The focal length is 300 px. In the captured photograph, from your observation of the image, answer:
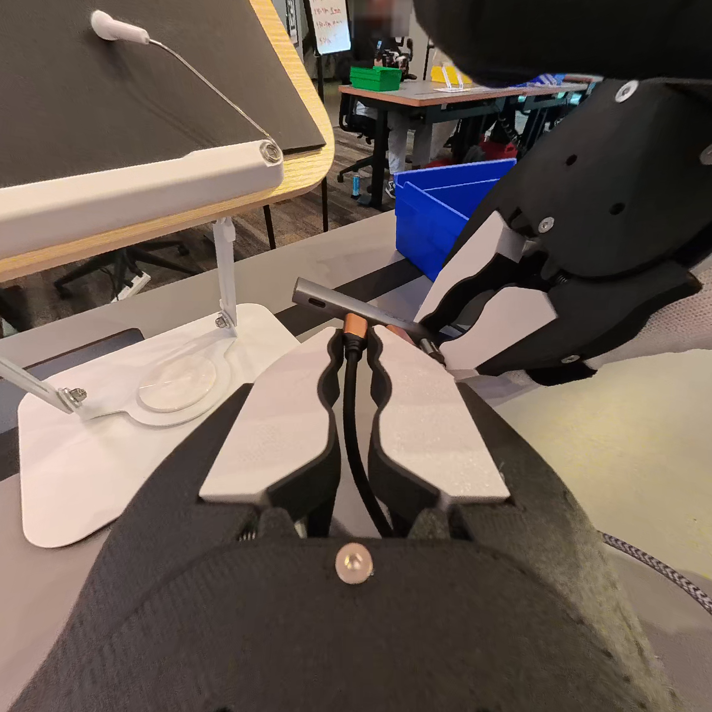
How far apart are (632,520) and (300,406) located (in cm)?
25.8

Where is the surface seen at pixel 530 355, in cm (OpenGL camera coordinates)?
(6.7, 0.0, -11.4)

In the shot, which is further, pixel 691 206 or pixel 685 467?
pixel 685 467

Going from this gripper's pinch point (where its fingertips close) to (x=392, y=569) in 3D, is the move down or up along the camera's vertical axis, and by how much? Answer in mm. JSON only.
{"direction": "down", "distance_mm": 45}

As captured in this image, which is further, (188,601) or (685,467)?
(685,467)

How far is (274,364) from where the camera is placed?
0.334 ft

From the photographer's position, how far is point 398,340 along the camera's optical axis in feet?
0.375

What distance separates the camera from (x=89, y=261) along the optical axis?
4.781 feet

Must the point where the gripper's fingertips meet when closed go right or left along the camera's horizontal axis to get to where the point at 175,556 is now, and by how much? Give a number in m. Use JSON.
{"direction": "left", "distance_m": 0.032}

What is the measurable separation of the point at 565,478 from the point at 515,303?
0.177 metres

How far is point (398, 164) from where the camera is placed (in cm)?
243.7

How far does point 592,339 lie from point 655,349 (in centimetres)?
4.0

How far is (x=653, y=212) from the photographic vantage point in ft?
0.277

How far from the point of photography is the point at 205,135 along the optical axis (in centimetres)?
16.5

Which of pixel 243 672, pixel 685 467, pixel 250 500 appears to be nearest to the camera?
pixel 243 672

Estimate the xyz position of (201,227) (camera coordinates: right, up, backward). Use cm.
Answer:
(-108.8, 90.2, -210.4)

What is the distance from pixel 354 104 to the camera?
2.340 metres

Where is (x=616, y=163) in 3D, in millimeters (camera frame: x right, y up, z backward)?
(83, 61, -95)

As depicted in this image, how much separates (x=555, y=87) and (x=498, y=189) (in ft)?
11.581

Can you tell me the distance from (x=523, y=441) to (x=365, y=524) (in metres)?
0.159

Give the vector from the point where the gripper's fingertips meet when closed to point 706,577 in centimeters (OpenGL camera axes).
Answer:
(21.6, -14.8, -4.2)

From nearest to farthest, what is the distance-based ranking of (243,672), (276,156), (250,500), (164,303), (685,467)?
(243,672)
(250,500)
(276,156)
(685,467)
(164,303)

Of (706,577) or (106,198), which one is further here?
(706,577)

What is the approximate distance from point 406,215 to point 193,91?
284mm

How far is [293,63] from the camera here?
20.7cm

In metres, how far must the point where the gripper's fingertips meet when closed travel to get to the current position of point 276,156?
0.116

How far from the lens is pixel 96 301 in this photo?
59.30 inches
